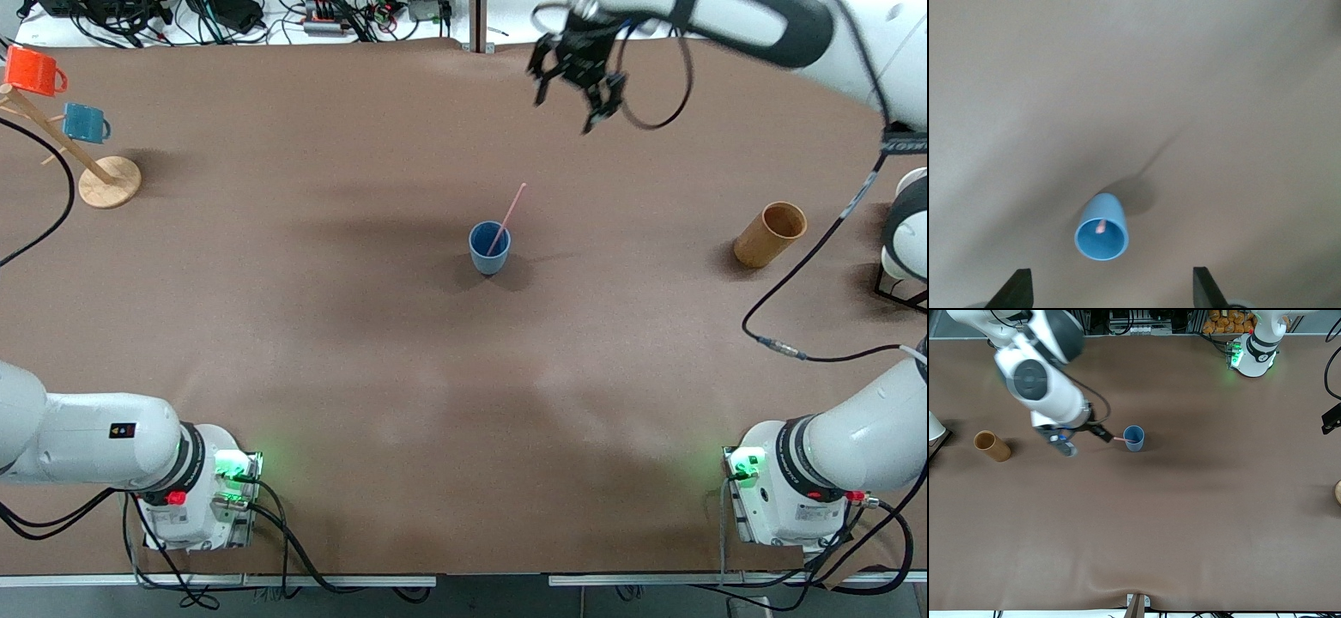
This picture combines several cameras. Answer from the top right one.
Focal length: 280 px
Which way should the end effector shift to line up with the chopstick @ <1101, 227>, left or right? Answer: Left.
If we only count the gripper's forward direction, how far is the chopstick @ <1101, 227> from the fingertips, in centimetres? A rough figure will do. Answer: 30cm.
